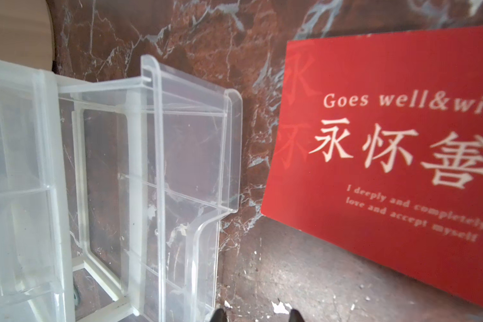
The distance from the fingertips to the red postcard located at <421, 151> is 99mm.
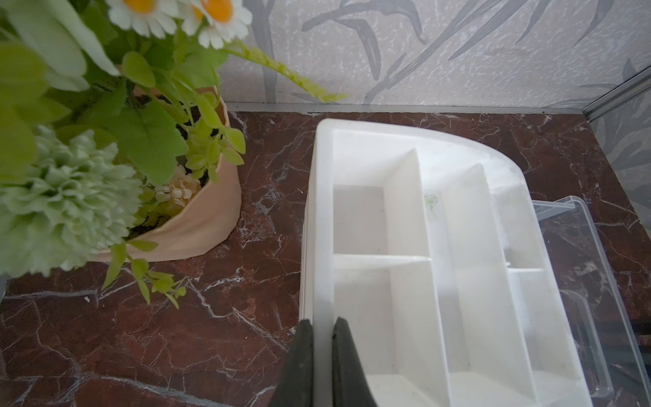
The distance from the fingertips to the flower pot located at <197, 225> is 174mm.
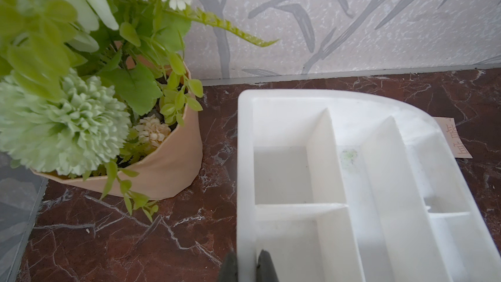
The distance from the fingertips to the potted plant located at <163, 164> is 171mm.
